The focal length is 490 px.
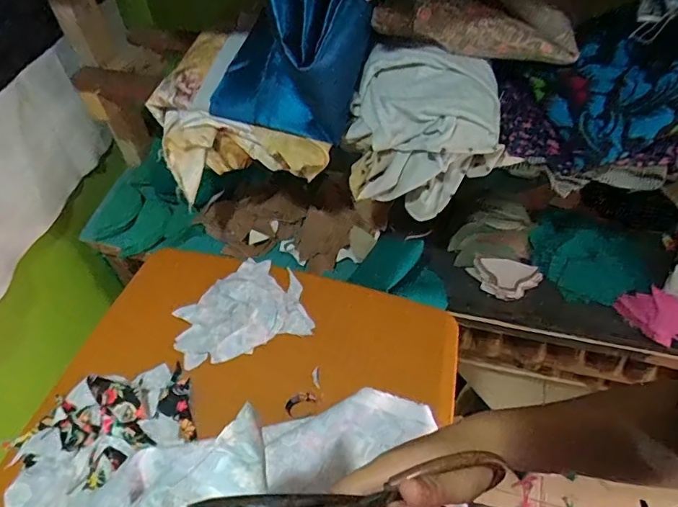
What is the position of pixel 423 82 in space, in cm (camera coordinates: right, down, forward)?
(10.4, -20.9, 59.8)

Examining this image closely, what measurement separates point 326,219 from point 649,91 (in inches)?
20.10

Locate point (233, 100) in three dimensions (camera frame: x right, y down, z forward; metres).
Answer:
(-0.134, -0.194, 0.619)

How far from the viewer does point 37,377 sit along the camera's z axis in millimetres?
911

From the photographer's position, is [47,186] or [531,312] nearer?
[531,312]

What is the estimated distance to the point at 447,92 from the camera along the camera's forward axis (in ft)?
1.915

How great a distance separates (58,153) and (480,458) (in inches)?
34.22

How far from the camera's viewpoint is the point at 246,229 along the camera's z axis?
852mm

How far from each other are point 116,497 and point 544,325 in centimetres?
62.9

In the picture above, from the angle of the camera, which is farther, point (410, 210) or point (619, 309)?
point (619, 309)

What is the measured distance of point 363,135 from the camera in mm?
626

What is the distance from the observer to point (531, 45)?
1.934ft

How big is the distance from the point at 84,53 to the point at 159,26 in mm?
160

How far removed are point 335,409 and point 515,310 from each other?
1.199ft

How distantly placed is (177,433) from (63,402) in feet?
0.465

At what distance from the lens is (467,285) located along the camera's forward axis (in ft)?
2.603

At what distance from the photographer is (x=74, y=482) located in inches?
21.10

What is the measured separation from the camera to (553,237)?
0.824 m

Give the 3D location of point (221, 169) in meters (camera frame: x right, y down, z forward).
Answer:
(-0.168, -0.120, 0.697)

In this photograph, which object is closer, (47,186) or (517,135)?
(517,135)

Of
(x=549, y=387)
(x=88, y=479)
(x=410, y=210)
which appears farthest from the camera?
(x=549, y=387)

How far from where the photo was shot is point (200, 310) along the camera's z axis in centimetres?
67.6

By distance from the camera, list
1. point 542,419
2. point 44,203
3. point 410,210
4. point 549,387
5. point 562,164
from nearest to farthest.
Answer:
1. point 542,419
2. point 562,164
3. point 410,210
4. point 44,203
5. point 549,387
